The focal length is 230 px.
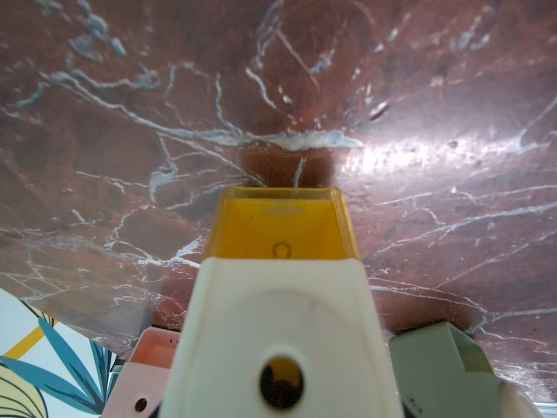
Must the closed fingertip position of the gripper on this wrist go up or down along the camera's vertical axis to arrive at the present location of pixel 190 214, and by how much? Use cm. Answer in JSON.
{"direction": "up", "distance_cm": 4.7}

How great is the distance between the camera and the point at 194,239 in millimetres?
139

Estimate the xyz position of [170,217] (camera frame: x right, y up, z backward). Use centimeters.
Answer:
(-5.9, -0.5, -12.8)

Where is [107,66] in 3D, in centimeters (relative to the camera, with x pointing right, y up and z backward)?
(-5.9, 4.6, -8.0)

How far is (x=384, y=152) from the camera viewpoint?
0.09 metres

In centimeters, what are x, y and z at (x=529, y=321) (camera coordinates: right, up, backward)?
(17.2, -7.3, -16.0)

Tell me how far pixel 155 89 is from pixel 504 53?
0.362ft

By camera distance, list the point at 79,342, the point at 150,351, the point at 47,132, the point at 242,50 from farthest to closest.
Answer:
the point at 79,342 > the point at 150,351 > the point at 47,132 > the point at 242,50

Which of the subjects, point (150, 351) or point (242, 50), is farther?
point (150, 351)

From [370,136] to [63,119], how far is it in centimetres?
12.2

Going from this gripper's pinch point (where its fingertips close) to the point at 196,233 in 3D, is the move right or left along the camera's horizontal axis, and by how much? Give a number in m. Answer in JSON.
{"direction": "left", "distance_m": 0.048}

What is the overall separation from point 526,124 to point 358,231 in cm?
7.1

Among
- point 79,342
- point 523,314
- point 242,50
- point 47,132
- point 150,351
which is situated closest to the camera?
point 242,50

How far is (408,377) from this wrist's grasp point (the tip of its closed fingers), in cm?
12.9

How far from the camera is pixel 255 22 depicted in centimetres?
6.8

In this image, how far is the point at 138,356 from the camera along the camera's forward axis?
0.21 metres

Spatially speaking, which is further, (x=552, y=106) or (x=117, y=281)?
(x=117, y=281)

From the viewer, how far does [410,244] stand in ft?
0.40

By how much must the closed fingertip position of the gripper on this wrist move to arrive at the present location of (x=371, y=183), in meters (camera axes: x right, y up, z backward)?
(0.039, 0.060, -0.004)

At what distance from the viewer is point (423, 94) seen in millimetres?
75

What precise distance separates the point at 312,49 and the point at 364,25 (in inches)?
0.60

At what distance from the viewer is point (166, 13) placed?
0.07 meters

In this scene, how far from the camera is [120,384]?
191 mm

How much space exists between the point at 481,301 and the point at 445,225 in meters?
0.08

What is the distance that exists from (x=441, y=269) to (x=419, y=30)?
11.6 centimetres

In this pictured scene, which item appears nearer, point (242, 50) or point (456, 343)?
point (242, 50)

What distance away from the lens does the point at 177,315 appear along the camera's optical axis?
213 millimetres
